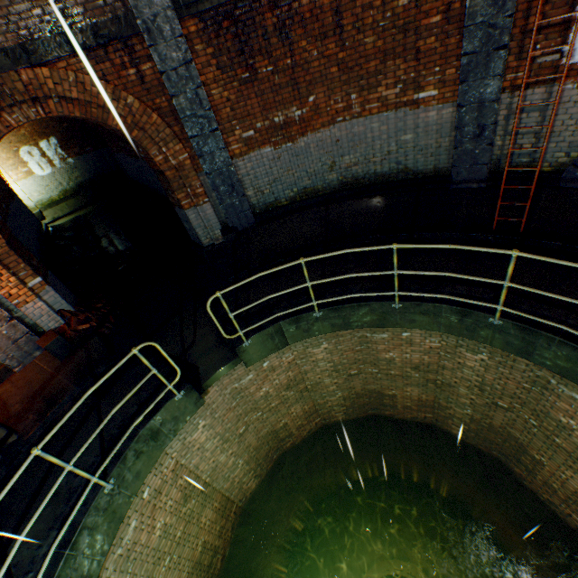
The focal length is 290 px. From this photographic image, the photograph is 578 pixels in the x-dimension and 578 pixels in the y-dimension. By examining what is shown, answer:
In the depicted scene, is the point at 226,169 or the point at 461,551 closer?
the point at 226,169

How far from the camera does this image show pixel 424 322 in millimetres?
5199

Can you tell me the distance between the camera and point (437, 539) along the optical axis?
34.8 ft

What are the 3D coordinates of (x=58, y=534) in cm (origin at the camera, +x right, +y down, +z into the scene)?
(-294, 312, 368)

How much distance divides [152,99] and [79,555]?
293 inches

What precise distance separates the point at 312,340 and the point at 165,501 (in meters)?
4.09

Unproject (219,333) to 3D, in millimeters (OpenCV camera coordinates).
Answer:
(-1469, 950, 6145)

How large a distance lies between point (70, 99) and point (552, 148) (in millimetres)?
8881

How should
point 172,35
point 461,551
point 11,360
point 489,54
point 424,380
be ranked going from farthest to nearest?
point 461,551, point 424,380, point 11,360, point 172,35, point 489,54

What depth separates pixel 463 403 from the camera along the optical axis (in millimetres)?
6617

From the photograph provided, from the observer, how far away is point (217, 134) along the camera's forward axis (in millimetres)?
6258

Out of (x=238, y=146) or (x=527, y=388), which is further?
(x=238, y=146)

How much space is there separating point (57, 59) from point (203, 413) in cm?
684

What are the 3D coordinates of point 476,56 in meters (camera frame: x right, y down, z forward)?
(3.21, -3.99, 4.96)

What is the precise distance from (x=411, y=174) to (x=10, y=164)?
66.5 ft

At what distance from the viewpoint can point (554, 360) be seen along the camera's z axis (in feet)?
13.4

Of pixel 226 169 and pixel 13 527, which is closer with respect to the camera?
pixel 13 527

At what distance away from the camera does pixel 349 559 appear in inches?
432

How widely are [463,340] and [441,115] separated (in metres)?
4.53

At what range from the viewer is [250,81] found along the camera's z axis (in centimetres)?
596

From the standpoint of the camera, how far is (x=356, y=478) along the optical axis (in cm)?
1212

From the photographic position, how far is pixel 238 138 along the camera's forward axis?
6.57 metres

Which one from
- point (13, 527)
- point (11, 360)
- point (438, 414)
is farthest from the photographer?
point (438, 414)
